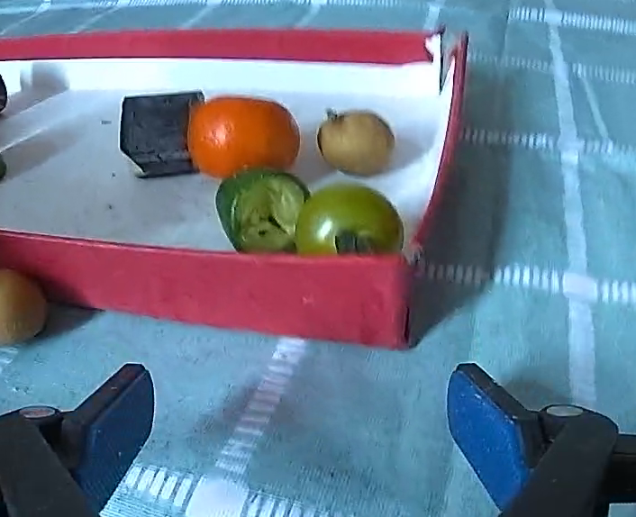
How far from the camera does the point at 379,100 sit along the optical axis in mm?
335

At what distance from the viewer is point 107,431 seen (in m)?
0.10

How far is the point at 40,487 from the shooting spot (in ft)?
0.24

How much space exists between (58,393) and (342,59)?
22.7 cm

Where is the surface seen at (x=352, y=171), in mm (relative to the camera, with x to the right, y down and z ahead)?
(14, -35, 274)

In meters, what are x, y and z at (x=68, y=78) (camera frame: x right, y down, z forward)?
(-0.151, -0.107, 0.377)

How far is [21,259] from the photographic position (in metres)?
0.21

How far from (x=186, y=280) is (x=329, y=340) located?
0.05 metres

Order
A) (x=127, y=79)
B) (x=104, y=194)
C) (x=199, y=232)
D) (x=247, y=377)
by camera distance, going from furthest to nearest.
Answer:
(x=127, y=79) > (x=104, y=194) > (x=199, y=232) > (x=247, y=377)

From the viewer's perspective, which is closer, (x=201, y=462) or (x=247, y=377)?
(x=201, y=462)

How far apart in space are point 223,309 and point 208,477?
0.06 m

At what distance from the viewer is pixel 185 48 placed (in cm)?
35.7

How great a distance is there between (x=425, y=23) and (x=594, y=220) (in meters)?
0.26

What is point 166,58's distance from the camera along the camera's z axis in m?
0.36

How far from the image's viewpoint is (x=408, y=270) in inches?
7.20

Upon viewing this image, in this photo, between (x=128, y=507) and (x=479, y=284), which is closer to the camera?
(x=128, y=507)

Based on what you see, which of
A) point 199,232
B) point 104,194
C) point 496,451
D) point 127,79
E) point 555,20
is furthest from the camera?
point 555,20

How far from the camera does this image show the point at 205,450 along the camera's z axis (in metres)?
0.17

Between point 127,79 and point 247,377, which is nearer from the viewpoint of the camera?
point 247,377

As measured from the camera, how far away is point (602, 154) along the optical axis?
292mm

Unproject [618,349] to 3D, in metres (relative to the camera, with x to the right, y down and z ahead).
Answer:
(0.094, 0.029, 0.195)

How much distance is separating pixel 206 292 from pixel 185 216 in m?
0.07

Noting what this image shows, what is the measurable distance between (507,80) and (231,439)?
27.2cm
